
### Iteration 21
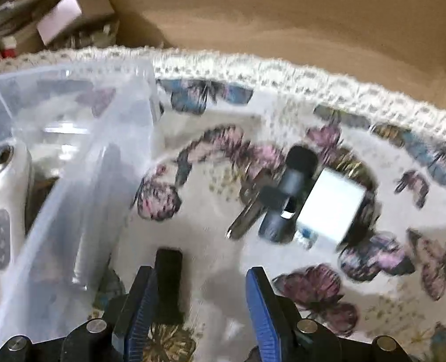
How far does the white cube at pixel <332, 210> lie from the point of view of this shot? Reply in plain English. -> 13.3 cm or so.
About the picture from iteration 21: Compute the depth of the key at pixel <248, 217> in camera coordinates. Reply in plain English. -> Roughly 16.3 cm.

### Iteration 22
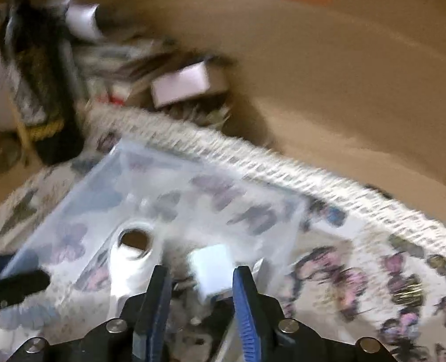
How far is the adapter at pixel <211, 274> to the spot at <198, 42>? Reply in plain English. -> It's about 29.9 cm.
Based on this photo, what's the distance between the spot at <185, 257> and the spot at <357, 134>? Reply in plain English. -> Roughly 26.5 cm in a straight line.
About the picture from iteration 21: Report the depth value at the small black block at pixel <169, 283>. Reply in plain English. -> 13.3 cm, roughly.
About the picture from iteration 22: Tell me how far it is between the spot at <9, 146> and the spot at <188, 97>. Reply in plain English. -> I get 32.4 cm.
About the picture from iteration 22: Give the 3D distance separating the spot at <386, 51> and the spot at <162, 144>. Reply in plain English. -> Roughly 29.1 cm.
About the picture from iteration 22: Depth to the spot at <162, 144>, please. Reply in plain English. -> About 31.5 cm from the camera.
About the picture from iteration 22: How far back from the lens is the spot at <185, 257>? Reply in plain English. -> I'd estimate 22.3 cm.
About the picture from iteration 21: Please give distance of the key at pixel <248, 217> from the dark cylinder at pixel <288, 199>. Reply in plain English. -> 2.9 cm or so.
